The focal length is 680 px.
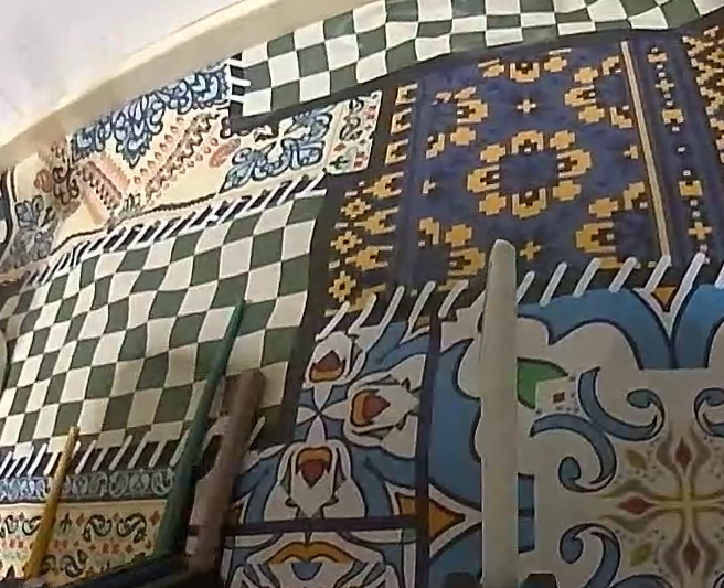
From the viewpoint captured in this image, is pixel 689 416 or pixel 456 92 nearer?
pixel 689 416

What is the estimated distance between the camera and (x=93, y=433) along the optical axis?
247 millimetres

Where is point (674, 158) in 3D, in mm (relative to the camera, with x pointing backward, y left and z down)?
(-201, -98, -47)

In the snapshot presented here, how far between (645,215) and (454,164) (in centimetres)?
7.3

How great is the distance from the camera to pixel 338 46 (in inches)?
11.86

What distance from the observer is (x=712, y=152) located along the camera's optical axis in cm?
19.7

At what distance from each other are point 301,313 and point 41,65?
0.814ft

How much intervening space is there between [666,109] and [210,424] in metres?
0.188

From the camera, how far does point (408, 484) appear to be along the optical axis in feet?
0.570

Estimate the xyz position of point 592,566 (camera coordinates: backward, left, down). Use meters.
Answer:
(-0.141, -0.052, 0.062)

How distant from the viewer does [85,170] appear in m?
0.357

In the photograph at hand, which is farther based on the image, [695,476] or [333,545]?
[333,545]

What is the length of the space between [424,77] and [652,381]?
0.169m

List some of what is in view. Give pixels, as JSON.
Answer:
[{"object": "white stick", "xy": [499, 429]}]

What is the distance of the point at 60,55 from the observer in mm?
341

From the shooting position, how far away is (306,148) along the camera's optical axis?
11.19 inches

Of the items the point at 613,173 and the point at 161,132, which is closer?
the point at 613,173

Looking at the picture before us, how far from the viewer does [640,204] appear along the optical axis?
19.5 centimetres
